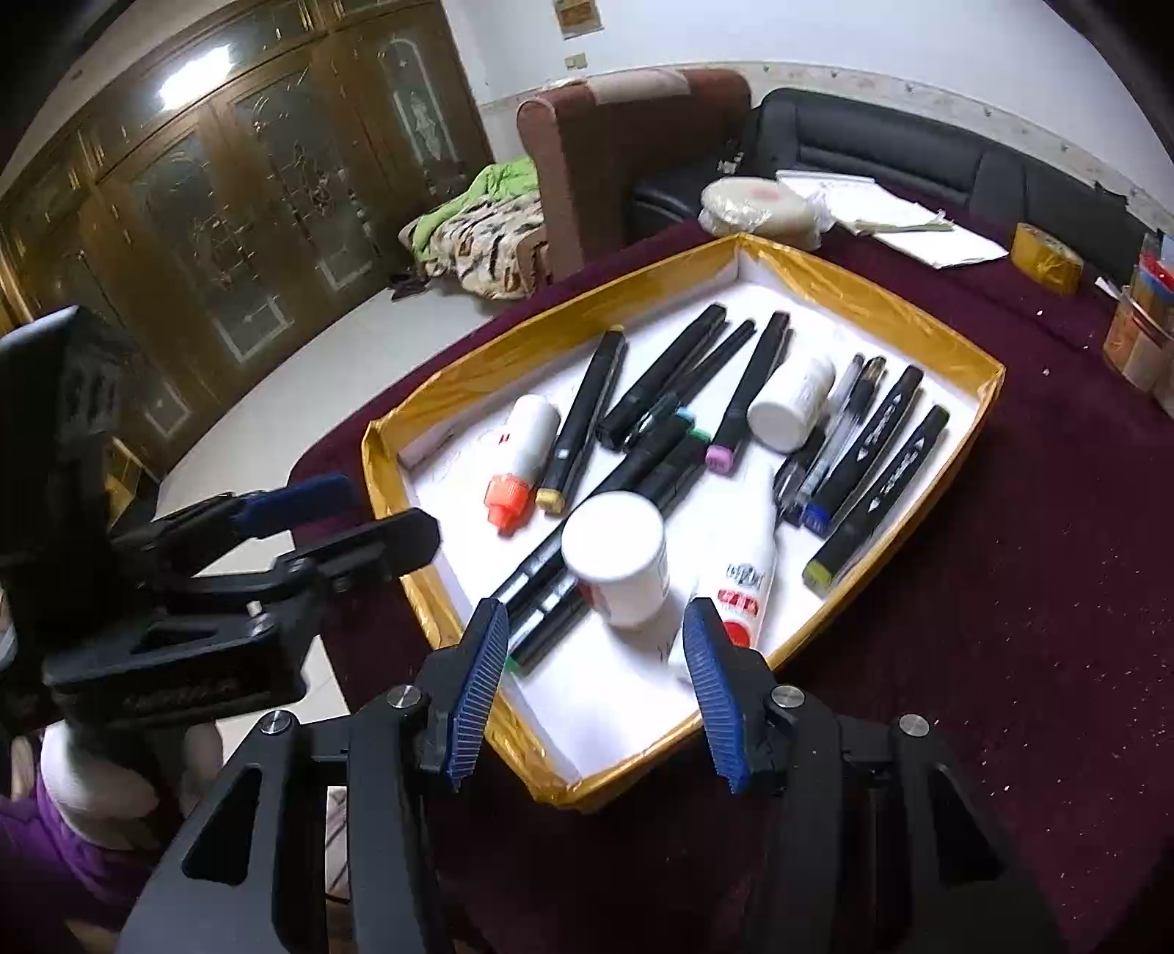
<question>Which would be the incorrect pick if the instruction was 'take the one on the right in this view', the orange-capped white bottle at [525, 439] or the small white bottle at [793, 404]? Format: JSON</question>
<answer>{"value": "the orange-capped white bottle"}</answer>
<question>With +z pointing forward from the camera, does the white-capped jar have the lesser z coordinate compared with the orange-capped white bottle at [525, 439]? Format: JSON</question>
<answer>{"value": "yes"}</answer>
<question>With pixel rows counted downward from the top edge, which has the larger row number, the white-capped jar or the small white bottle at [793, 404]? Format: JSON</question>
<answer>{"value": "the white-capped jar"}</answer>
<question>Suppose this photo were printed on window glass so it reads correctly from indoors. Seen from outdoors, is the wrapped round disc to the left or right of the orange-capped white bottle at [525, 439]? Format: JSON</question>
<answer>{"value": "left"}</answer>
